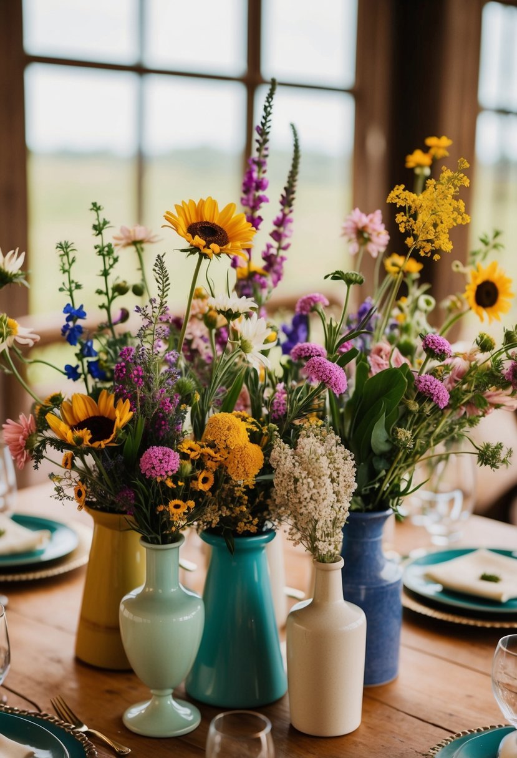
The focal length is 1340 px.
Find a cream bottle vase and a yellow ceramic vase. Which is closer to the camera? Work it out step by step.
Cream bottle vase: pixel (326, 658), depth ≈ 143.5 cm
Yellow ceramic vase: pixel (108, 589), depth ≈ 161.0 cm
Comparison: 143.5 < 161.0
Answer: cream bottle vase
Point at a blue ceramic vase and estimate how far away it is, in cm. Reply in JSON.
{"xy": [373, 591], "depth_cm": 156.0}
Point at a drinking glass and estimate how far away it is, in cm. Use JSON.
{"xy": [444, 495], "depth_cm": 201.9}
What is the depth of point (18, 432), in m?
1.486
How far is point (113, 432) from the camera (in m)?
1.412
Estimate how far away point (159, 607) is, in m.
1.452
